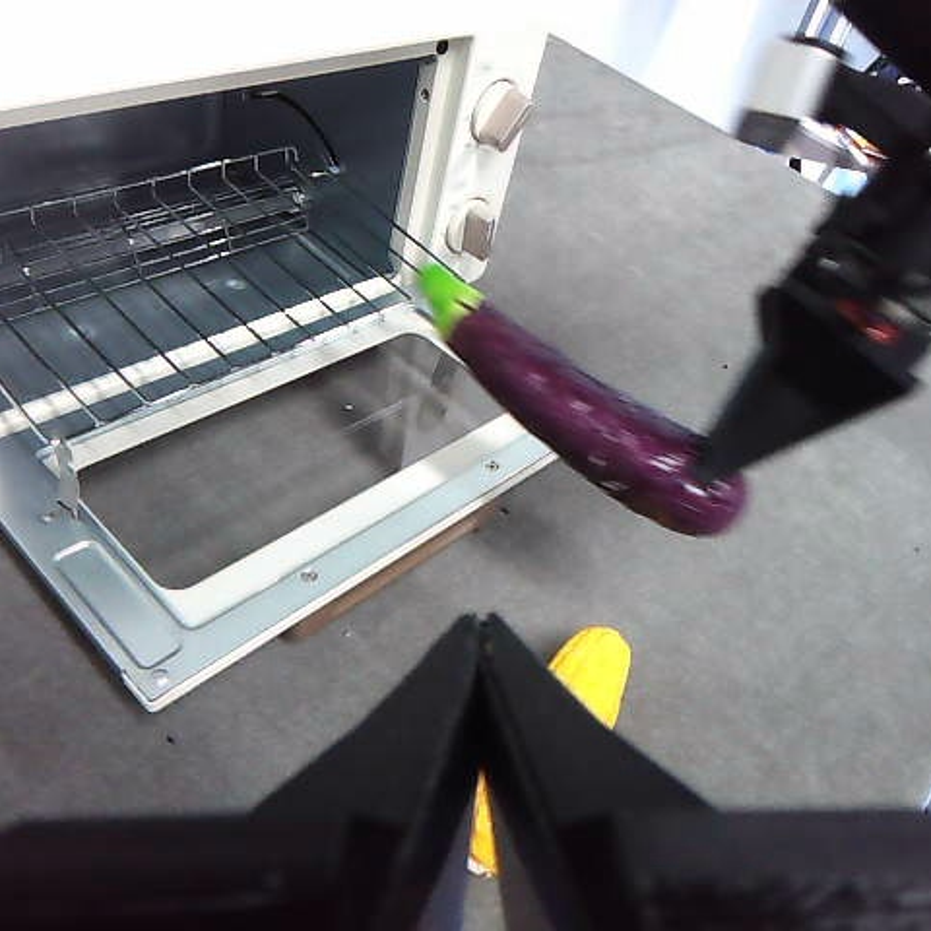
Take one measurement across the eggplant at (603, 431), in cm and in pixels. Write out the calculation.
True size ≈ 16.2 cm
Endpoints: (432, 319), (735, 519)
Apparent size = √((735 - 432)² + (519 - 319)²) = 363 px
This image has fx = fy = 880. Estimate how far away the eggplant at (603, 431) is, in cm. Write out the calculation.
Distance from the camera = focal length × true size / apparent size = 880 × 16.2 / 363 = 39.3 cm
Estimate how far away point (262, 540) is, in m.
0.456
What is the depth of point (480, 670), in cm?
11.0
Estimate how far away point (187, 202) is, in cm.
61.9
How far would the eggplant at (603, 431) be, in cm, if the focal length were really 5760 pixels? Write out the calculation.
Distance from the camera = focal length × true size / apparent size = 5760 × 16.2 / 363 = 257.1 cm
